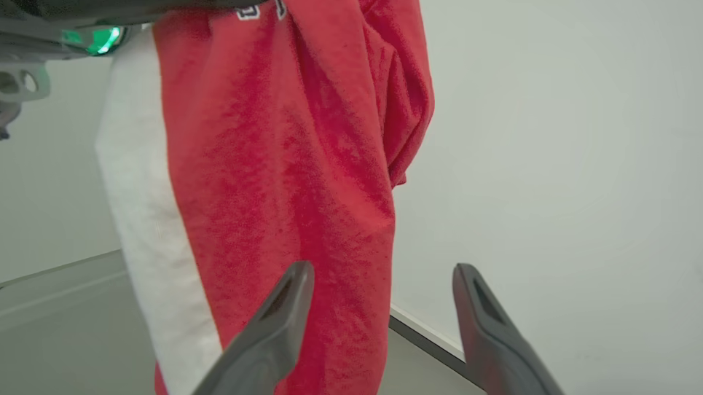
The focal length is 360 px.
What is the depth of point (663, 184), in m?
0.51
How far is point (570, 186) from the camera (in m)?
0.59
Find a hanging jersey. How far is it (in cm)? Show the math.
Pixel: (286, 178)
Endpoints: (104, 181), (394, 235)
Apparent size = √((394 − 104)² + (235 − 181)²) = 295 px
Physical size ≈ 10.1 cm
Distance = focal length × physical size ÷ apparent size = 360 × 10.1 ÷ 295 = 12.3 cm
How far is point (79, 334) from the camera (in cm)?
76.7
